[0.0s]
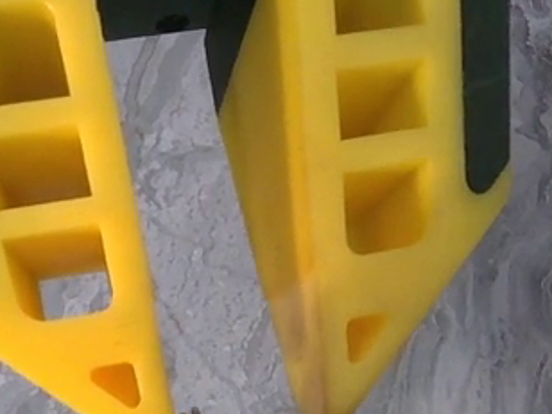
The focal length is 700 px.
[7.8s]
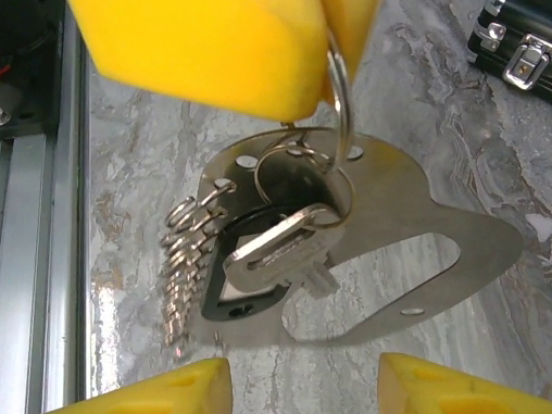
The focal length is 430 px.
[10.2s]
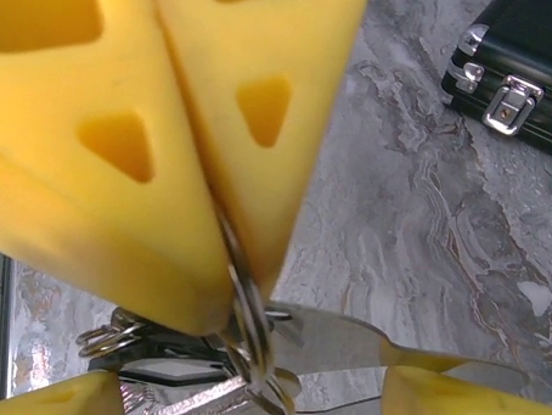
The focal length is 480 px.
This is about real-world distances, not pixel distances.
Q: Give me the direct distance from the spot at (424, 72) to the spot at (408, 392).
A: 36.3 cm
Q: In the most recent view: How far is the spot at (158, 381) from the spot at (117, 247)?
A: 7.6 cm
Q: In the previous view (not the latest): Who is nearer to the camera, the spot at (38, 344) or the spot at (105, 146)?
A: The spot at (38, 344)
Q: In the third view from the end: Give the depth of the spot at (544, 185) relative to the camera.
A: 33.7 cm
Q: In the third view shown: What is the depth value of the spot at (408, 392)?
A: 8.0 cm
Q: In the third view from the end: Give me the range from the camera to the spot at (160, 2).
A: 12.5 cm
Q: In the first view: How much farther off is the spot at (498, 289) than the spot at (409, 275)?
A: 22.0 cm
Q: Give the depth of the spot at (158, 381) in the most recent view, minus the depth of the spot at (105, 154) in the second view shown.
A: -20.1 cm
